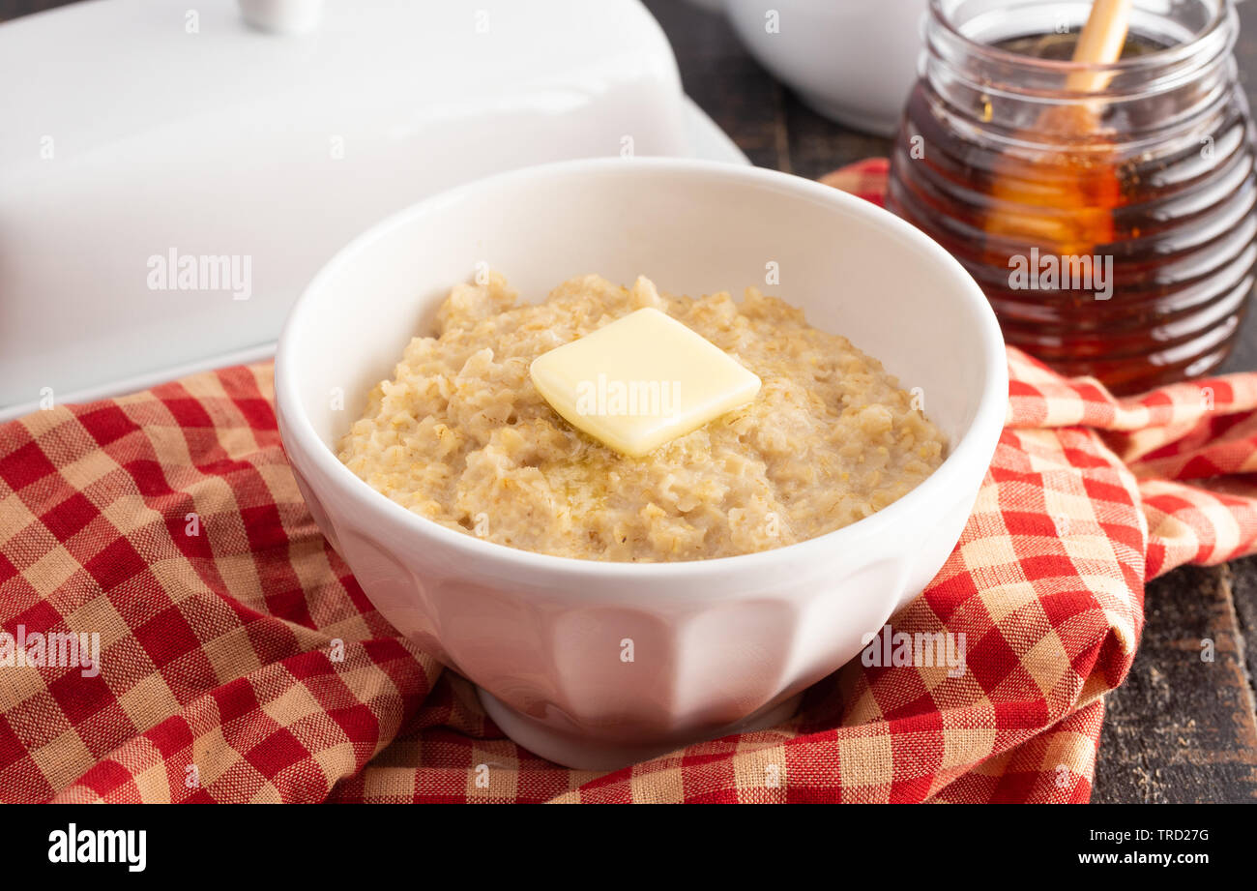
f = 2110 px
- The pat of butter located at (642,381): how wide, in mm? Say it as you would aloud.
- Twenty-eight millimetres.
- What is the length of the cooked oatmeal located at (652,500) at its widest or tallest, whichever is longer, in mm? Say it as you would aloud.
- One hundred sixteen millimetres.
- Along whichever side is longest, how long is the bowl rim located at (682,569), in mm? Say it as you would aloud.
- One hundred thirty-six millimetres.
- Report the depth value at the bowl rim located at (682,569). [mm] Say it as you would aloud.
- Three hundred seventy-one millimetres.
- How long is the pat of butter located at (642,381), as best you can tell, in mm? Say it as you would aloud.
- Forty-four millimetres.
